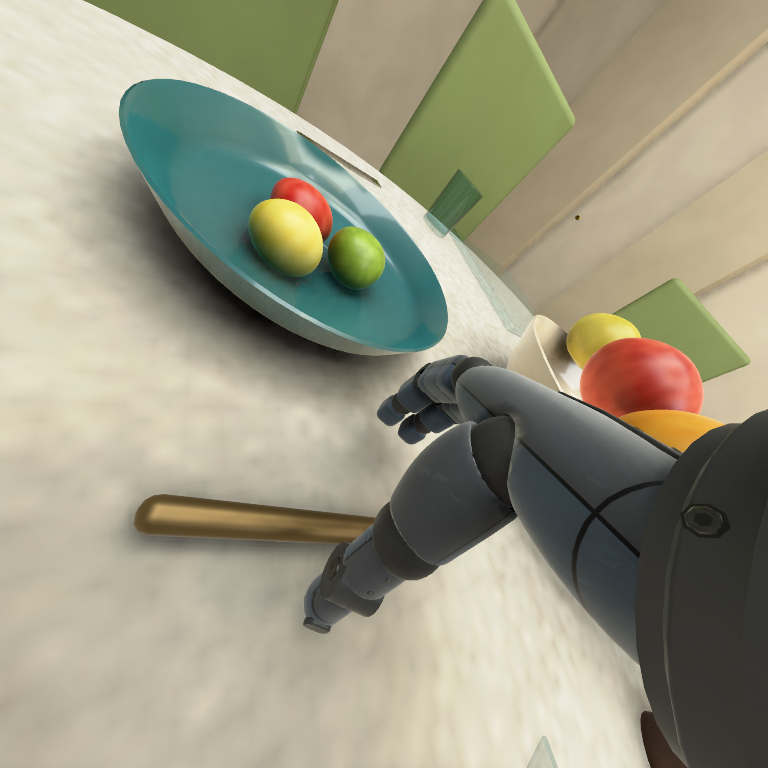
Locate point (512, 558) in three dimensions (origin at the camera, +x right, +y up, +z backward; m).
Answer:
(0.105, -0.142, -0.226)

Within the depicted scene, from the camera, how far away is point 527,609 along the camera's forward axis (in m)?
0.21

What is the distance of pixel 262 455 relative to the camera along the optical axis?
146 mm

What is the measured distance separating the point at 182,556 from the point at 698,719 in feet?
0.46

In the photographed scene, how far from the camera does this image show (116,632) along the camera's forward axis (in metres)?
0.09

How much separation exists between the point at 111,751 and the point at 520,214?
2609mm

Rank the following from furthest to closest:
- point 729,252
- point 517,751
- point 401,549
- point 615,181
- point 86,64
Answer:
point 615,181
point 729,252
point 86,64
point 517,751
point 401,549

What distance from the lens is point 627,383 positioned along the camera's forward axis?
0.27m

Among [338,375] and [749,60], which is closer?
[338,375]

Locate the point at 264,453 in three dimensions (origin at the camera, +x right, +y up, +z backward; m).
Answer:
(-0.063, -0.037, -0.147)

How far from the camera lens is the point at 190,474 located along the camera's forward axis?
0.401 feet

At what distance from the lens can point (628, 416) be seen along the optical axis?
21.9cm

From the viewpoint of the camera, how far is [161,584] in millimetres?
100

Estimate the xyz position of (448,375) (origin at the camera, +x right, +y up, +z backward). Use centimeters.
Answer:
(2.8, 0.4, -12.2)

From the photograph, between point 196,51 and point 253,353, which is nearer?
point 253,353

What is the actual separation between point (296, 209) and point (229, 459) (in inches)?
6.44

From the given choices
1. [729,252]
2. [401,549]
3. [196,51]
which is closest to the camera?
[401,549]

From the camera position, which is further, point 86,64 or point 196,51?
point 196,51

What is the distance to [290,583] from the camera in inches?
4.91

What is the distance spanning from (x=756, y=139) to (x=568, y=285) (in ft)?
2.94

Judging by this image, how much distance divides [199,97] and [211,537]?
0.956ft

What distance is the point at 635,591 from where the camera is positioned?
3.9 centimetres

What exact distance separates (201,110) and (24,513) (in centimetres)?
27.1
